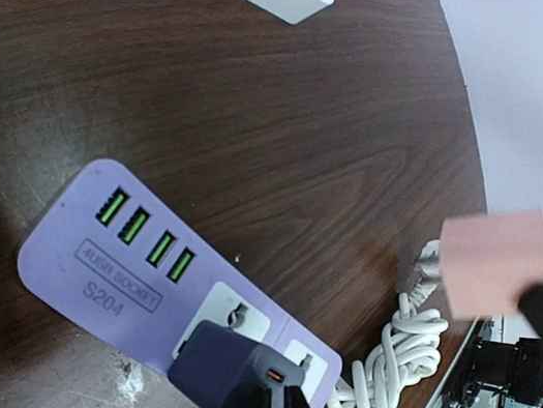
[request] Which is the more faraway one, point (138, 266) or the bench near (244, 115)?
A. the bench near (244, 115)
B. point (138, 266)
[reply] A.
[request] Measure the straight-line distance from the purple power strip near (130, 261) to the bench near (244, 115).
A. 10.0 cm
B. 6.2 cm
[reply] A.
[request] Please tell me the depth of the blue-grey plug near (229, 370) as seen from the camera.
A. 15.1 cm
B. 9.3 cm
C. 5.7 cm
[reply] B.
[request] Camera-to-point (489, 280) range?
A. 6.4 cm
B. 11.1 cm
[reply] B.
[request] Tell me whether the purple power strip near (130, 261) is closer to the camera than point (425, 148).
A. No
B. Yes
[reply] B.
